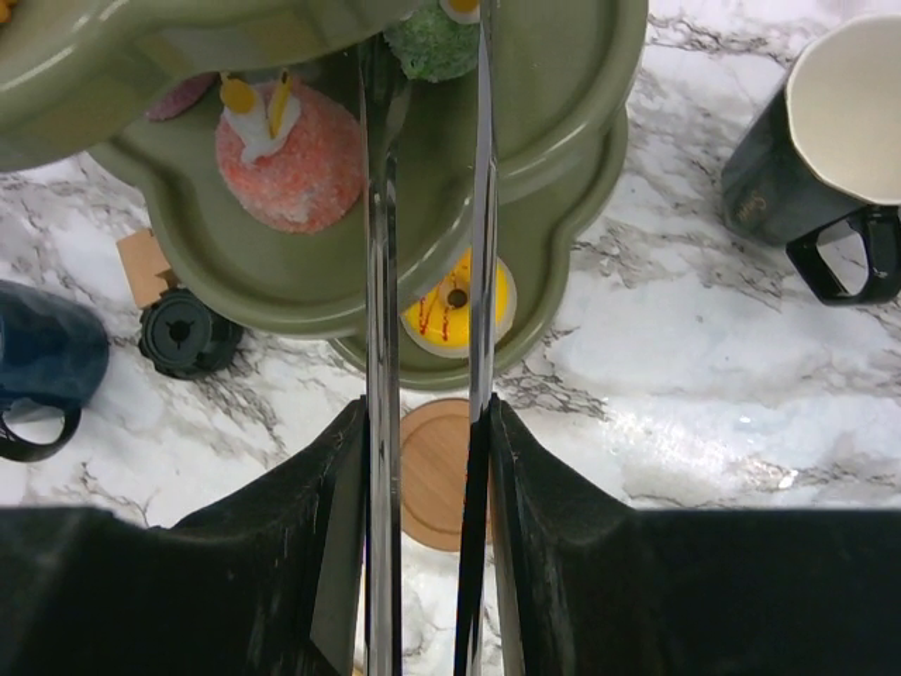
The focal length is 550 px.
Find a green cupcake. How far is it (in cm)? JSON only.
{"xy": [437, 48], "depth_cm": 17.9}
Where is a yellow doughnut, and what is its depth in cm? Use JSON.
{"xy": [437, 323], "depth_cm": 31.4}
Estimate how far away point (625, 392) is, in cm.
33.1
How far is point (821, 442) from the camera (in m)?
0.32
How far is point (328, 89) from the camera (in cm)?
20.2
